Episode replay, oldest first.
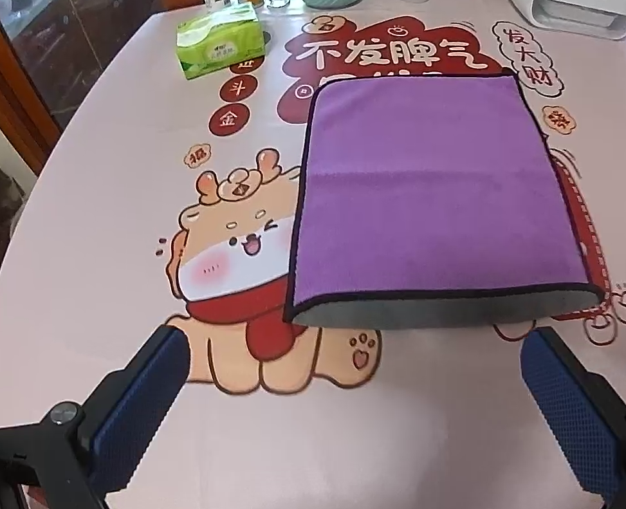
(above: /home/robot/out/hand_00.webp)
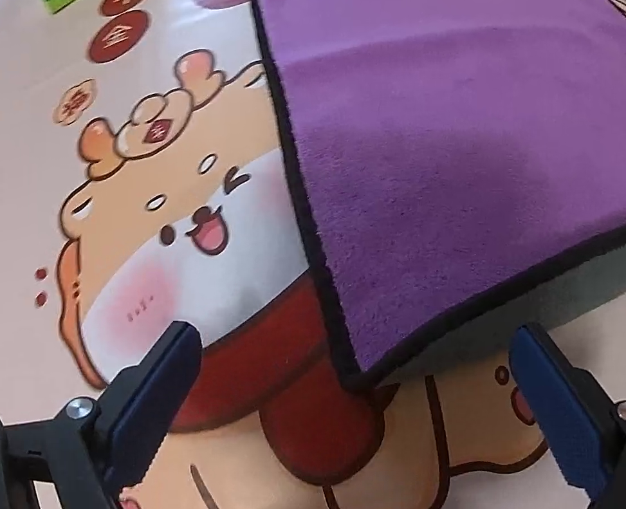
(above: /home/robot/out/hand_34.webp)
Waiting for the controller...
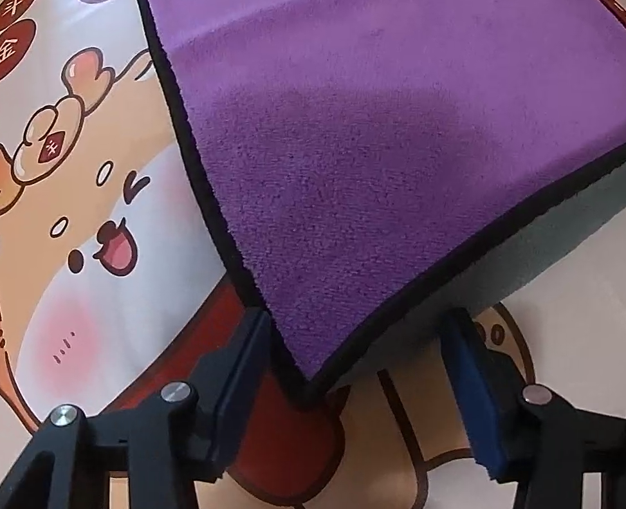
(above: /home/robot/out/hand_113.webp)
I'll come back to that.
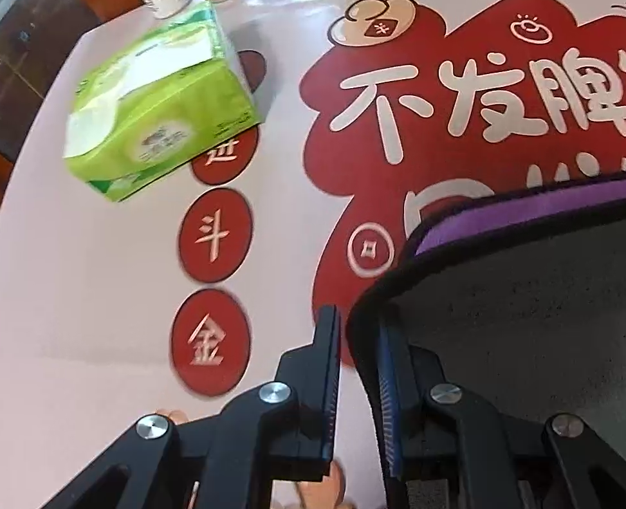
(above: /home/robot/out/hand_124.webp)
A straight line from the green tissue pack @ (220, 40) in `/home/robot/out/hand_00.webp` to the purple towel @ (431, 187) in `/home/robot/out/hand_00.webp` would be 0.374 metres long.
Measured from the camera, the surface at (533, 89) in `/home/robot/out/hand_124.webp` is 0.215 metres away.
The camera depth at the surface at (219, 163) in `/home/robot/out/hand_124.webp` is 0.263 metres.
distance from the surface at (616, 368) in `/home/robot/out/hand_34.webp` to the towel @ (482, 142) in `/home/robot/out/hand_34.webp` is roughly 0.123 metres
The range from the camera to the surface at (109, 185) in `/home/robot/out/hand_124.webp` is 0.256 metres.
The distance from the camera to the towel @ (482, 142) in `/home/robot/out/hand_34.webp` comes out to 0.169 metres.
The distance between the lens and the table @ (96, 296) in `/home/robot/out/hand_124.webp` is 0.256 metres.
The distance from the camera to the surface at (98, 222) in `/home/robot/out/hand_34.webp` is 0.183 metres.
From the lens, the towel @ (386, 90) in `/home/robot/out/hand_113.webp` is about 0.157 metres away.
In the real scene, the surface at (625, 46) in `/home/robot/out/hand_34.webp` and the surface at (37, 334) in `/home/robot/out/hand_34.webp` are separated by 0.412 metres, point to point.
